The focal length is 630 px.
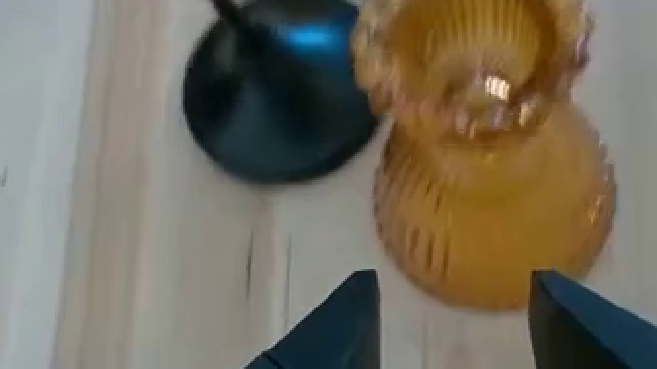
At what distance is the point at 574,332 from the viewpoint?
0.08m

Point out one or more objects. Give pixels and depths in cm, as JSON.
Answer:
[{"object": "amber holder", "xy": [490, 125], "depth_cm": 10.0}, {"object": "black holder", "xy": [277, 106], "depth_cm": 19.4}]

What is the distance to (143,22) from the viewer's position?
0.784ft

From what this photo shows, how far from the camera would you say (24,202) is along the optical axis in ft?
0.74

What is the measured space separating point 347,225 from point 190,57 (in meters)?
0.08

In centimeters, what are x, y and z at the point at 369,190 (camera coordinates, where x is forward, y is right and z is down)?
(19.3, 1.3, 0.2)

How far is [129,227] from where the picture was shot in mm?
213

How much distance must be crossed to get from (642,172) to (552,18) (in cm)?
8.9

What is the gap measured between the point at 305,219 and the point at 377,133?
3.5cm

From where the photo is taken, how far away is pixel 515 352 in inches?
6.53

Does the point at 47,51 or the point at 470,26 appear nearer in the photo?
the point at 470,26

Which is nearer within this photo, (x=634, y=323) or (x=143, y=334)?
(x=634, y=323)

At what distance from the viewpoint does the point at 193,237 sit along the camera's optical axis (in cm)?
20.5

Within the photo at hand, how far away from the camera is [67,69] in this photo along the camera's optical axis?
0.792 ft

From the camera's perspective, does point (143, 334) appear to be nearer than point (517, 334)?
No

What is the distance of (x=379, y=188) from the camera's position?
0.18 metres

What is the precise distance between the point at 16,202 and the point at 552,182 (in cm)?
17.8

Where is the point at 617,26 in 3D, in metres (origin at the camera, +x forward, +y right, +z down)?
(0.187, 0.089, -0.049)
